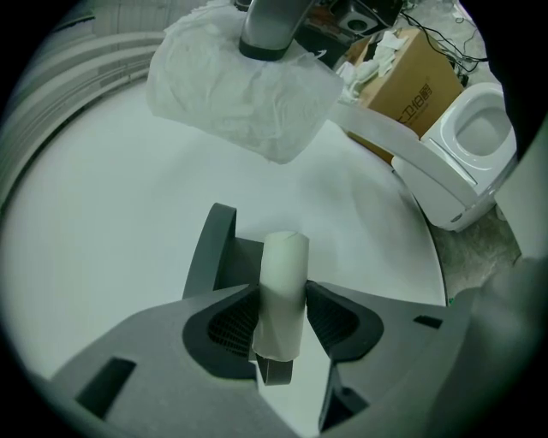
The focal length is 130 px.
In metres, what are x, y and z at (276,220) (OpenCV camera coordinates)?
(-0.001, 0.003, 0.245)

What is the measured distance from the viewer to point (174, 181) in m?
0.213

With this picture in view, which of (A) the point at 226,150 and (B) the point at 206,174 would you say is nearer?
(B) the point at 206,174

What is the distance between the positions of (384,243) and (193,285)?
1.488 ft

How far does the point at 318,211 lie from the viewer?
0.288 m

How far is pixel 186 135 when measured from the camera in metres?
0.282

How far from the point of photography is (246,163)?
29.0 centimetres

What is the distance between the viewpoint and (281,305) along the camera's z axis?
85 millimetres

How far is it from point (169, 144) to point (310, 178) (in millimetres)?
389

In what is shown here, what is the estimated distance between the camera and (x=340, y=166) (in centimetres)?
42.6

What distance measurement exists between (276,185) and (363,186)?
348 millimetres

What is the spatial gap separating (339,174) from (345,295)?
16.50 inches

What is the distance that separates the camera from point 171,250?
0.163m

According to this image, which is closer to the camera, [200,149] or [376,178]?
[200,149]

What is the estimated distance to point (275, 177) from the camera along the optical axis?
0.296 meters

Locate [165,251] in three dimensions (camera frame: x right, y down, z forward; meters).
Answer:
(-0.169, 0.050, 0.159)

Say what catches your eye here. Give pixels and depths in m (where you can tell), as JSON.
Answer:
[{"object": "toilet", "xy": [479, 146]}, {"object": "dark holder", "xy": [218, 257], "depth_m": 0.100}, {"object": "empty core", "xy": [282, 283], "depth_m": 0.089}]

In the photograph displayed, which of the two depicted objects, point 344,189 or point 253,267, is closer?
point 253,267
